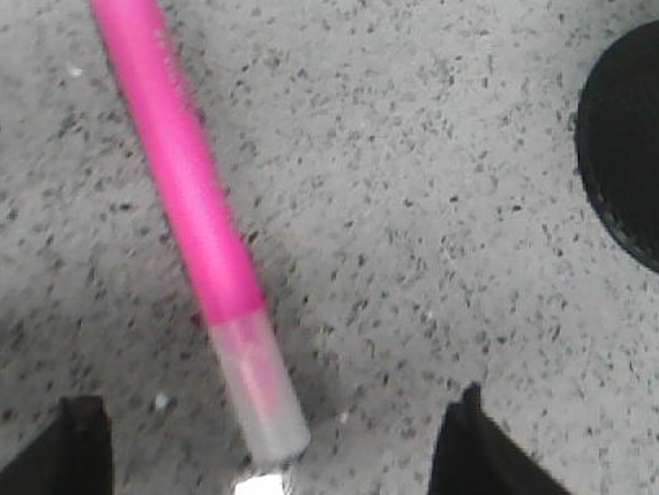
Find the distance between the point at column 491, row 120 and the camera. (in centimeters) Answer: 23.6 cm
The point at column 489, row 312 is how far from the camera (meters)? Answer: 0.230 m
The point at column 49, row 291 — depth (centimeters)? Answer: 19.4 cm
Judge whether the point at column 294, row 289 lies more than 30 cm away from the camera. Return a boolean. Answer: False
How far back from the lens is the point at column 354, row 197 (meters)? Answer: 0.221 m
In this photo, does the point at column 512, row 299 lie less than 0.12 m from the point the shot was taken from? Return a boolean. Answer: False
